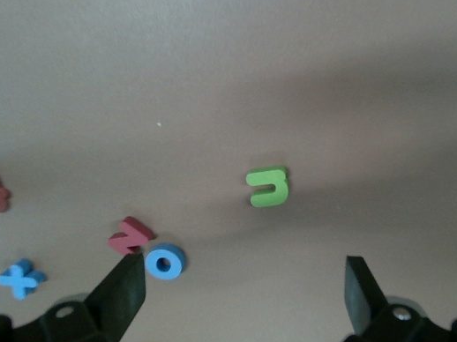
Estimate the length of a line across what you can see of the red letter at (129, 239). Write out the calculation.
Physical size ≈ 2.6 cm
Edges: (120, 253), (142, 223)
Size in the image = √((142 - 120)² + (253 - 223)²) = 37 px
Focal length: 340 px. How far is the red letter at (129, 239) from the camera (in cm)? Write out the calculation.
Distance = focal length × physical size / size in the image = 340 × 2.6 / 37 = 23.9 cm
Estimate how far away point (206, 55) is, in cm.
19.6
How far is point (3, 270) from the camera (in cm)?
25.2
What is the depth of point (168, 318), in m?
0.254
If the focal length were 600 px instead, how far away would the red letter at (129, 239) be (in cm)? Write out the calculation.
Distance = focal length × physical size / size in the image = 600 × 2.6 / 37 = 42.2 cm
